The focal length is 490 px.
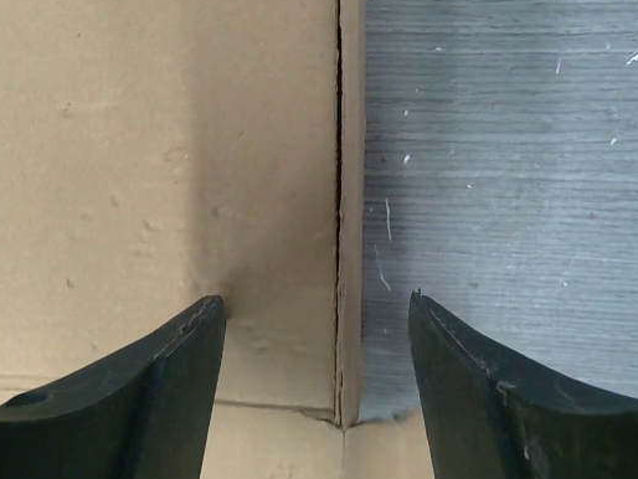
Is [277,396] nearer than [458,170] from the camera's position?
Yes

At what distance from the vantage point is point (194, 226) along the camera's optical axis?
16.2 centimetres

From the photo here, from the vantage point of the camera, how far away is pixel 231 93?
151 mm

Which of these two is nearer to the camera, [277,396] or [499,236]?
[277,396]

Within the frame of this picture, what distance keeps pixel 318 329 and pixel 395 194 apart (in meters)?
0.066

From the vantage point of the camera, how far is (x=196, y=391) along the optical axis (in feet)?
0.385

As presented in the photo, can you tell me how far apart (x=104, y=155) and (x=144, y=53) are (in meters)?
0.036

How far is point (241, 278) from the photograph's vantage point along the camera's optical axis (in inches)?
6.40

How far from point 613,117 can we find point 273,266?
0.445ft

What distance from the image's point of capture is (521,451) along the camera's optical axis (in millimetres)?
66

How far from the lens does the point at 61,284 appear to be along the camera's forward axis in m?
0.174

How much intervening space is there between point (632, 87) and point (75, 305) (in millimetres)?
216

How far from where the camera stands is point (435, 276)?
201mm

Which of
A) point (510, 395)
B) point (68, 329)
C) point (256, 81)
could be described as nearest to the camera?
point (510, 395)

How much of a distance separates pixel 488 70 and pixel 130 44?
12.5cm

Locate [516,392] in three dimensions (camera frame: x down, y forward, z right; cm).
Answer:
(2.3, 7.3, 3.0)

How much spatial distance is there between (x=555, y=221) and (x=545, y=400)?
13.9 centimetres

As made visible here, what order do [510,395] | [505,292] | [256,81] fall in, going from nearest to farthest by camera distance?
[510,395] → [256,81] → [505,292]

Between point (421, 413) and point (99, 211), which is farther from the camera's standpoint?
point (421, 413)

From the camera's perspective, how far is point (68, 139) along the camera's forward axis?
0.536 feet

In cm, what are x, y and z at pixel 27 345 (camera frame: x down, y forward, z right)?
(3.9, 17.9, -10.8)

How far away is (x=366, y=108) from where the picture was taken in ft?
0.617

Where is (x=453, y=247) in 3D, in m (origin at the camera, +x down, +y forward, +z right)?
(0.003, 0.197, 0.054)
